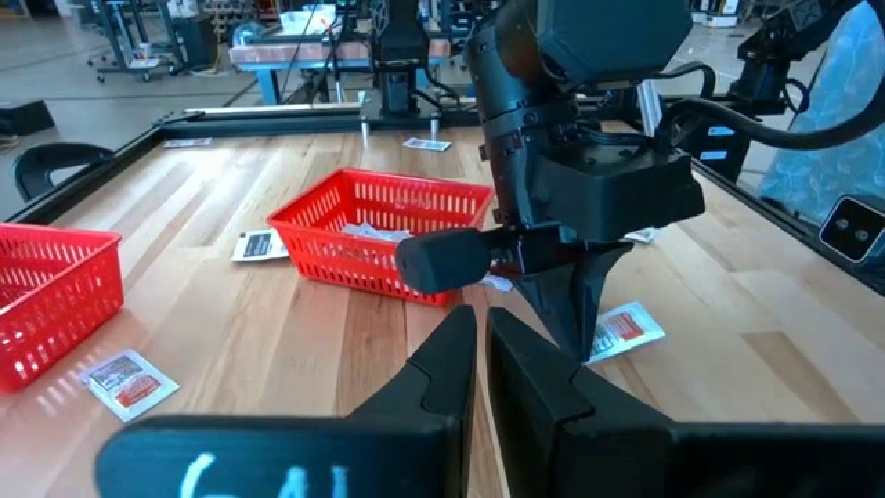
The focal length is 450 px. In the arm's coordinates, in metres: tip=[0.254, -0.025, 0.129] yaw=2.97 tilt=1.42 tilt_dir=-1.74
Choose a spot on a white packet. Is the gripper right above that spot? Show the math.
White packet: pixel (130, 386)
Where the gripper would land: below the image
Gap right in the image ~ -0.210 m
Gap up in the image ~ 0.115 m
Image right, in the arm's axes = (cos(yaw), sin(yaw)) = (cos(2.97), sin(2.97)) = (-0.985, 0.171)
Image up, in the arm's axes = (-sin(yaw), cos(yaw)) = (-0.171, -0.985)
Move = gap right * image right + gap up * image up = -0.210 * (-0.985, 0.171) + 0.115 * (-0.171, -0.985) = (0.187, -0.149) m
Target = tip + move = (0.254, -0.025) + (0.187, -0.149) = (0.441, -0.174) m
Length of the move = sqrt(0.187**2 + (-0.149)**2) = 0.239 m
Lined up (within 0.02 m)? 0.239 >= 0.02, so no
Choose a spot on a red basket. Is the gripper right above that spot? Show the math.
Red basket: pixel (416, 205)
Where the gripper would land: below the image
Gap right in the image ~ -0.039 m
Gap up in the image ~ 0.295 m
Image right, in the arm's axes = (cos(yaw), sin(yaw)) = (cos(2.97), sin(2.97)) = (-0.985, 0.171)
Image up, in the arm's axes = (-sin(yaw), cos(yaw)) = (-0.171, -0.985)
Move = gap right * image right + gap up * image up = -0.039 * (-0.985, 0.171) + 0.295 * (-0.171, -0.985) = (-0.012, -0.297) m
Target = tip + move = (0.254, -0.025) + (-0.012, -0.297) = (0.242, -0.322) m
Length of the move = sqrt((-0.012)**2 + (-0.297)**2) = 0.297 m
Lined up (within 0.02 m)? 0.297 >= 0.02, so no
